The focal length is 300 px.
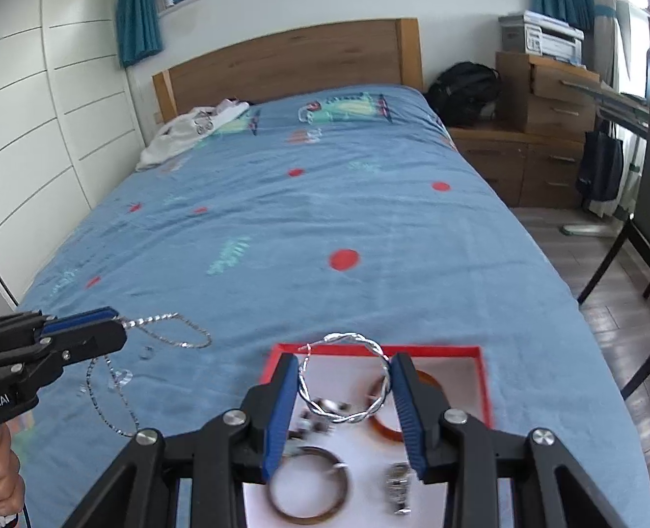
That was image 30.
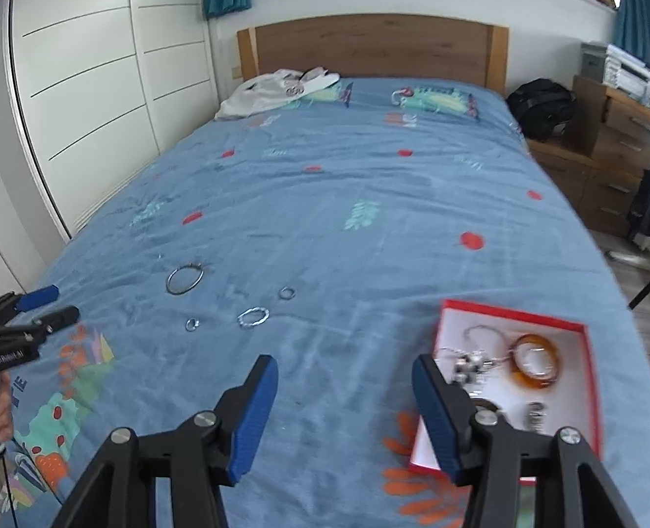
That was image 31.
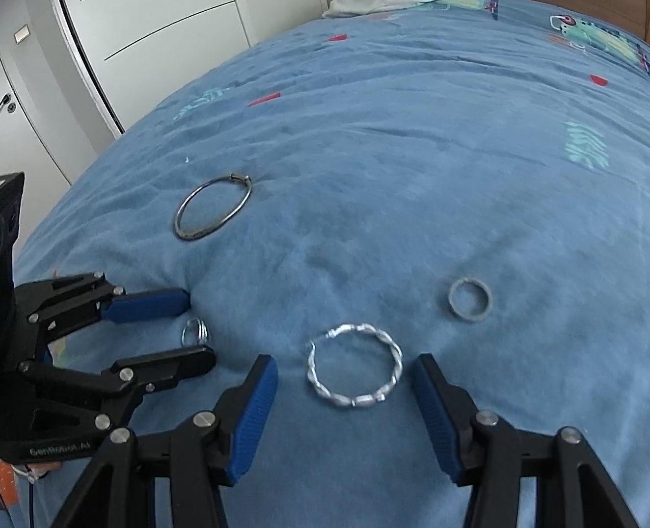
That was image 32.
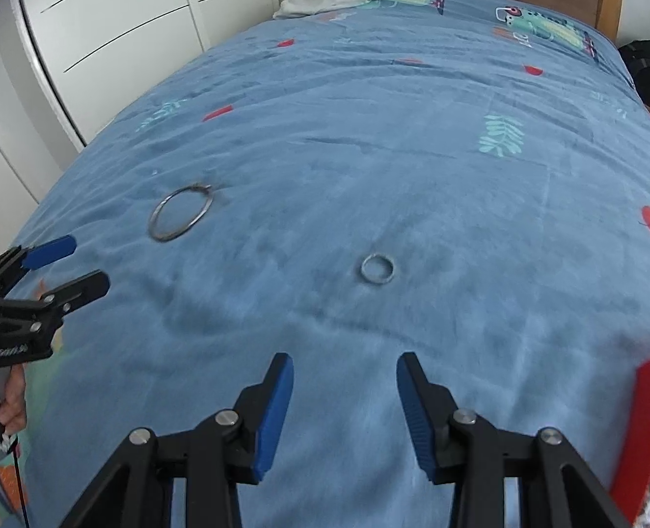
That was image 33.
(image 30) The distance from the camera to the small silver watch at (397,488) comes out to 18.5 centimeters.
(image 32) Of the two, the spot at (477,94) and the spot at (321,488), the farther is the spot at (477,94).
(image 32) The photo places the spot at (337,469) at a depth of 9.2 centimeters.
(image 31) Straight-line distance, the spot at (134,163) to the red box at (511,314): 160.7 centimeters.
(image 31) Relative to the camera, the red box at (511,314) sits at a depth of 31.2 centimeters.
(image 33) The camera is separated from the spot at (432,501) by 10.1 centimeters.
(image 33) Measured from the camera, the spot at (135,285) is 21.1 centimeters away.
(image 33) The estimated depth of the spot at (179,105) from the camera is 43.1 centimeters.
